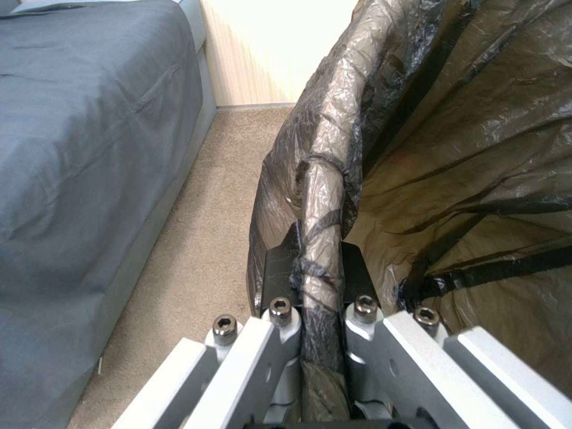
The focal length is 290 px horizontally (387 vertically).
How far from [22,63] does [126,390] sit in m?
0.497

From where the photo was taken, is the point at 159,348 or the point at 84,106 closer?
the point at 84,106

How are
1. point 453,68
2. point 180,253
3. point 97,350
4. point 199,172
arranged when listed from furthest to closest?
point 199,172 → point 180,253 → point 97,350 → point 453,68

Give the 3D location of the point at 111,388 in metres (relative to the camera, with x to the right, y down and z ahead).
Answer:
(-0.306, 0.227, 0.508)

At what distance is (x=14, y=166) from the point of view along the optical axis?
358 millimetres

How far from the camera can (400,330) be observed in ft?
0.268

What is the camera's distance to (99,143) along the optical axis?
45.5 cm

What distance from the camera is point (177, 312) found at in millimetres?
578

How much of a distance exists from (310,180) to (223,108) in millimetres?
947

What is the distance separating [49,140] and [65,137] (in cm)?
2.0

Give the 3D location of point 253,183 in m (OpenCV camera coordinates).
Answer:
(-0.083, -0.065, 0.765)

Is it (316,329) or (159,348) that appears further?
(159,348)

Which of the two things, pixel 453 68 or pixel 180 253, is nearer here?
pixel 453 68

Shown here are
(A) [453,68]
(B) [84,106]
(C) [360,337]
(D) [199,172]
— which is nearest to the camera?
(C) [360,337]

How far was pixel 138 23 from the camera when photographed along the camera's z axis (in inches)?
24.03

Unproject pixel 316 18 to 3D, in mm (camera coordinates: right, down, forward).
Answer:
(87, -411, 802)

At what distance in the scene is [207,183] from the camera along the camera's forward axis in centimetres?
78.7

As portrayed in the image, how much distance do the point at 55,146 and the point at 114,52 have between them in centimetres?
20.8

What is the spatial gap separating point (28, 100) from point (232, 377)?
565 mm

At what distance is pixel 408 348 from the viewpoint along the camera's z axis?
0.077 metres

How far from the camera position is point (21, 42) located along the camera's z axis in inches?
24.23

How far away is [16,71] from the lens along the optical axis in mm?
529

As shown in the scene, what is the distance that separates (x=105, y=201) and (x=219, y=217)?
28.0cm
